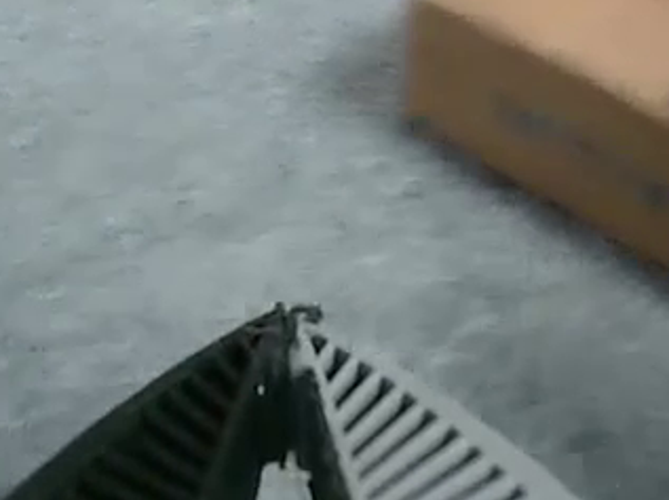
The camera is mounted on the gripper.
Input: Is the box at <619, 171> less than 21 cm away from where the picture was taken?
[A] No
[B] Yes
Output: A
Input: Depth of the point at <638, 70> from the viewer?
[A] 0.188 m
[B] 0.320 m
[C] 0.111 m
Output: B
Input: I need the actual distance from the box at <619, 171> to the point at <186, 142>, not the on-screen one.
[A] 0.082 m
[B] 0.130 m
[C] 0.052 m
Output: B
